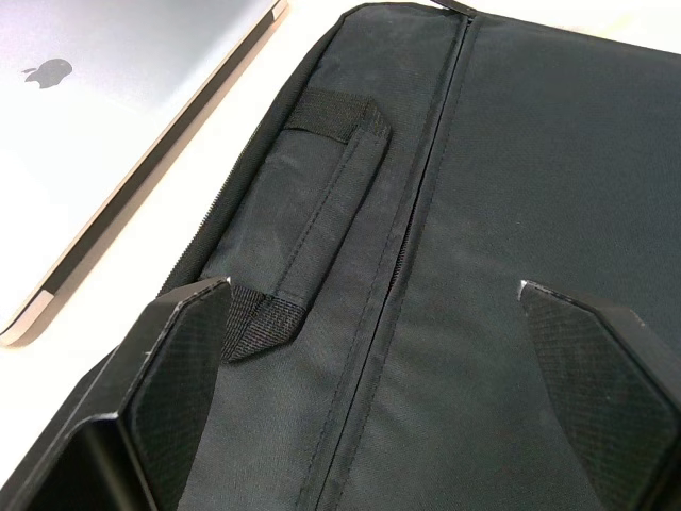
Q1. depth check: the surface at (x=387, y=172) vs the surface at (x=294, y=309), which is farther
A1. the surface at (x=387, y=172)

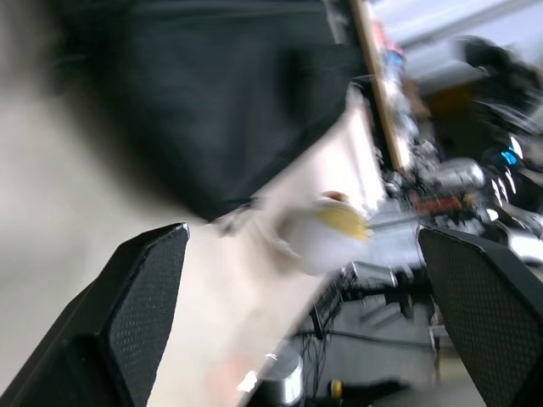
Q2. depth check: the surface at (x=296, y=242) vs the surface at (x=135, y=364), which is farther
A2. the surface at (x=296, y=242)

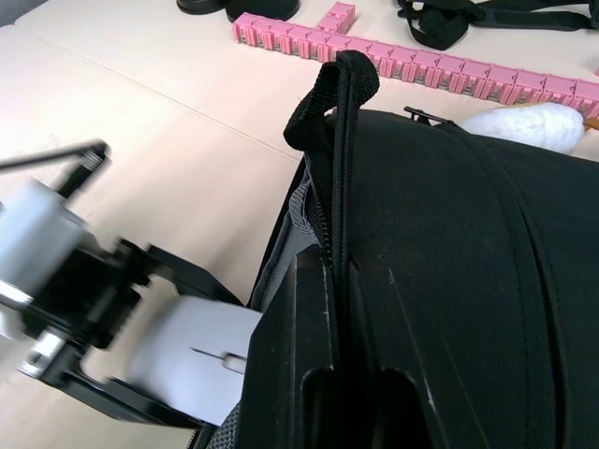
Q3. depth check: the surface at (x=560, y=110) vs the surface at (x=220, y=356), which is farther
A3. the surface at (x=560, y=110)

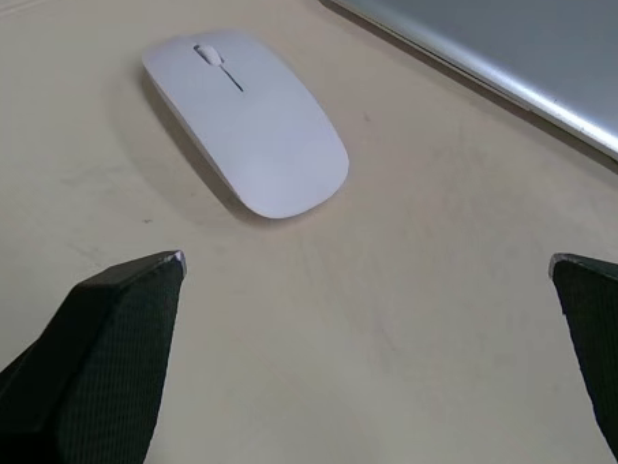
Q4. depth check: the surface at (x=138, y=176) vs the surface at (x=25, y=374), which is farther
A4. the surface at (x=138, y=176)

